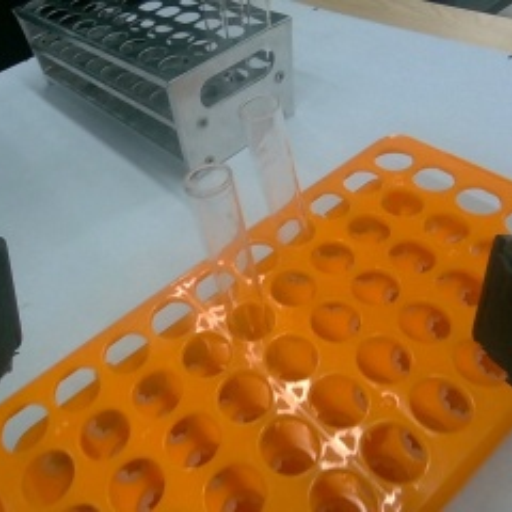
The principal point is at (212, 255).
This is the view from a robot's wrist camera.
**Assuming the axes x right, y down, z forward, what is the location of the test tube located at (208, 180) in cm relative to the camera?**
(-0.1, -2.2, 13.5)

